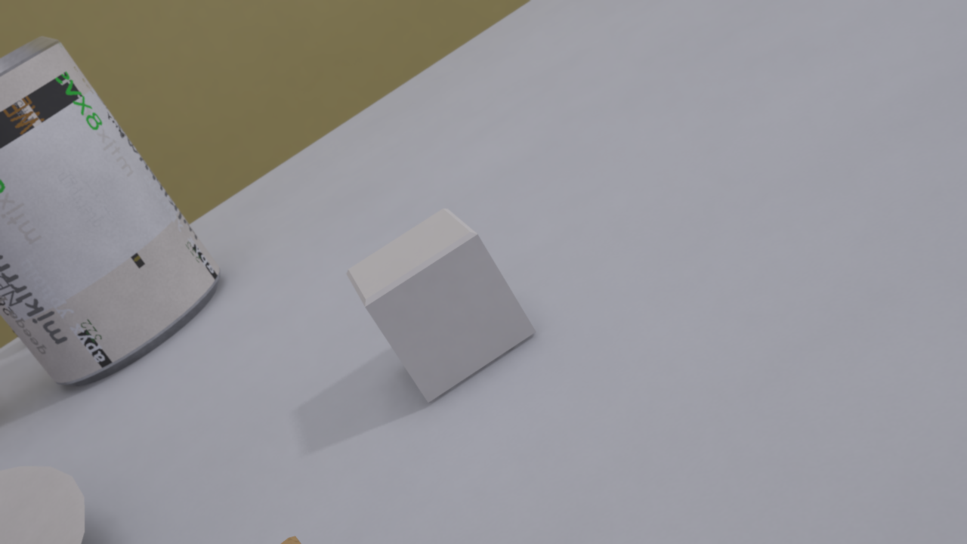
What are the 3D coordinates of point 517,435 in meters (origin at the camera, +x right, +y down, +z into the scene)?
(0.007, 0.031, 0.208)

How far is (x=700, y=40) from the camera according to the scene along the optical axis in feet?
1.215

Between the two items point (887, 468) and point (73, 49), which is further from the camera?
point (73, 49)

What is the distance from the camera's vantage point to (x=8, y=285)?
14.86 inches

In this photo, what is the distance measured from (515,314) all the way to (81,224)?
0.655ft

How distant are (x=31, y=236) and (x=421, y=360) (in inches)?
7.69

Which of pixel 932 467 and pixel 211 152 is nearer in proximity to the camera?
pixel 932 467

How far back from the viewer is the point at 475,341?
0.237 metres

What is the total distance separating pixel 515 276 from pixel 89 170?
0.179 meters

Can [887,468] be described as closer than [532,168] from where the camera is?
Yes

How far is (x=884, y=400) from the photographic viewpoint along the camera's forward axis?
0.531 ft

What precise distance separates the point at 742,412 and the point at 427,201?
0.693 feet

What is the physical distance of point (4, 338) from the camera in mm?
728

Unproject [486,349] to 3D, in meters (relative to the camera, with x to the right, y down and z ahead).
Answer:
(0.001, 0.017, 0.238)

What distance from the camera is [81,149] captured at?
0.376 m

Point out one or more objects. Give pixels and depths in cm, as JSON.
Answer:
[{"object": "cube", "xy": [440, 303], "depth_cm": 23.3}]

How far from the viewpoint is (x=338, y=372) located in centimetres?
28.3

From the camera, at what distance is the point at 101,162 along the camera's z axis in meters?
0.381
